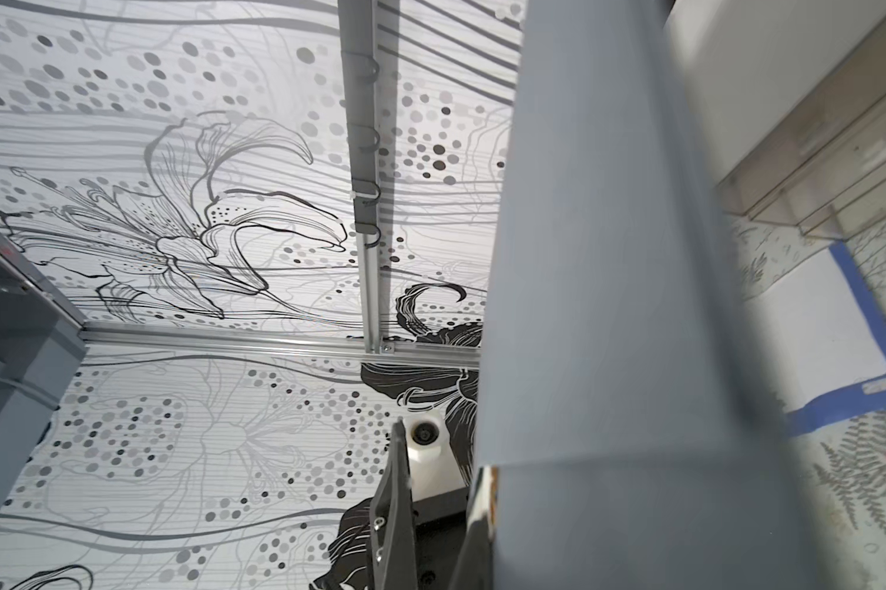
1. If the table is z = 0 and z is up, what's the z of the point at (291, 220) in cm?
Its height is 52.3 centimeters.
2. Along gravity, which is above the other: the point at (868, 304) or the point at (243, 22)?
It's the point at (243, 22).
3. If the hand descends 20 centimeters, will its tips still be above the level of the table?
Yes
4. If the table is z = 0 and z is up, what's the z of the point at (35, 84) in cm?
Its height is 74.5 centimeters.
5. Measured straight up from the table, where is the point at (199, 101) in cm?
Its height is 58.9 centimeters.
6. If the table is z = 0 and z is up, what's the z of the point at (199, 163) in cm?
It's 61.6 centimeters up.
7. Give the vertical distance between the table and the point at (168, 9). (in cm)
Its height is 58.6 centimeters.
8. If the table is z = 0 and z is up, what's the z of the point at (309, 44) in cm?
It's 46.5 centimeters up.
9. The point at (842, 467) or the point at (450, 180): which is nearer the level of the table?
The point at (842, 467) is lower.
